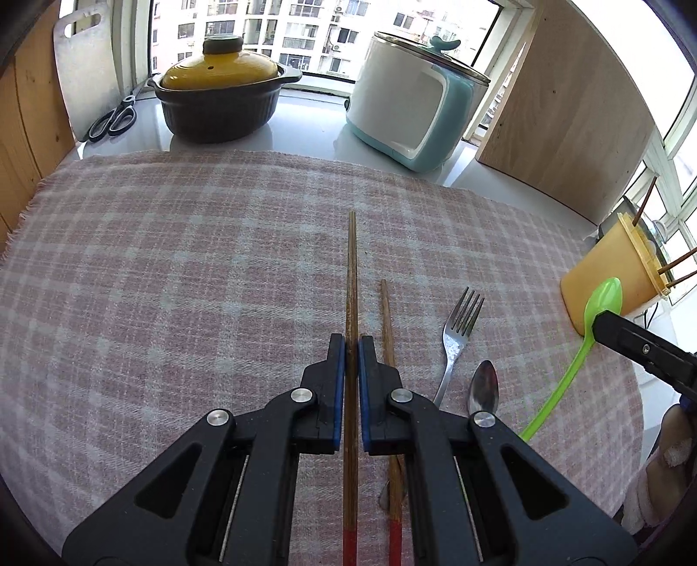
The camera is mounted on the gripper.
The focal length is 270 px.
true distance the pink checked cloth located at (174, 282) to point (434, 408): 17.8 cm.
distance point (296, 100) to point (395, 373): 43.8 cm.
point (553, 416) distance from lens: 17.6 cm.
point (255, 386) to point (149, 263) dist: 12.3 cm.
